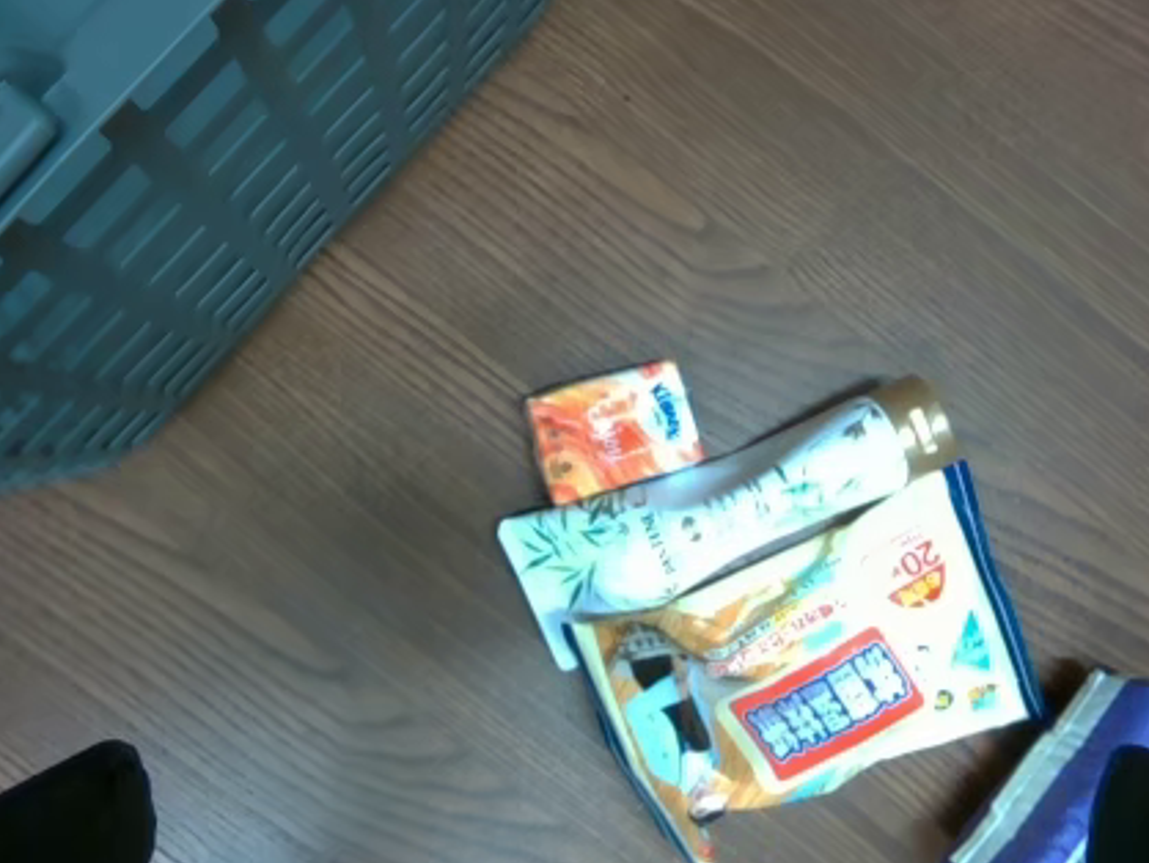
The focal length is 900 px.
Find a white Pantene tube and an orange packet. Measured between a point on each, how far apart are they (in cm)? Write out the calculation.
White Pantene tube: pixel (614, 551), depth ~ 41.1 cm
Orange packet: pixel (614, 424), depth ~ 41.6 cm
Offset in the image plane ~ 5.8 cm
Depth offset = 41.6 - 41.1 = 0.5 cm
Total distance = sqrt(offset in the image plane**2 + depth offset**2) = sqrt(5.8**2 + 0.5**2) = 5.8 cm
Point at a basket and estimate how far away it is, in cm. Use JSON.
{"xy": [4, 281], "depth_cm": 21.4}
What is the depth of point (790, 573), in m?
0.427
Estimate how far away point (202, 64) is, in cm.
21.3
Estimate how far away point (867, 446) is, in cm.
40.5
